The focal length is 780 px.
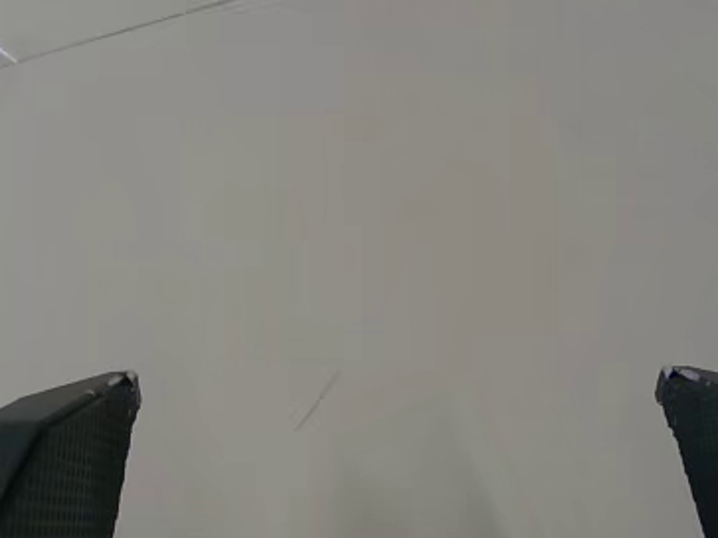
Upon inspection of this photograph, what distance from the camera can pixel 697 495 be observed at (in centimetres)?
9.3

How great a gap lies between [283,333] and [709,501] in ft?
0.34

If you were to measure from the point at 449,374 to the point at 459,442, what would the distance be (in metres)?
0.02

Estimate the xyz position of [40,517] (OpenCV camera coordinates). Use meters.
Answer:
(-0.030, 0.023, 0.069)

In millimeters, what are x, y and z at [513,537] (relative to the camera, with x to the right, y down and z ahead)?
(29, 50, 141)

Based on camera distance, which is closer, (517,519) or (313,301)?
(517,519)

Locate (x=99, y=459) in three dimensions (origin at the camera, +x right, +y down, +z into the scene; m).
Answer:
(-0.030, 0.022, 0.087)

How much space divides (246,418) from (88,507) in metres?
0.08

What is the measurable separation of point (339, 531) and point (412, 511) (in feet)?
0.05

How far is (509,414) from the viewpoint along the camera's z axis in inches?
6.14

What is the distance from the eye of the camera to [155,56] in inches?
9.78

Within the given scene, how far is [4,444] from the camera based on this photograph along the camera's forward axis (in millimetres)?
70

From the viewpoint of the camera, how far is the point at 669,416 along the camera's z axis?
0.10 meters

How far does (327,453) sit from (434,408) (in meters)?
0.02

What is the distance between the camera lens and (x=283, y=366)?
170 mm

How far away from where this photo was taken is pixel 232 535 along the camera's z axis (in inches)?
5.76

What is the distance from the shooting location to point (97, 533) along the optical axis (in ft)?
0.28

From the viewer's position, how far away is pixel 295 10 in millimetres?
251
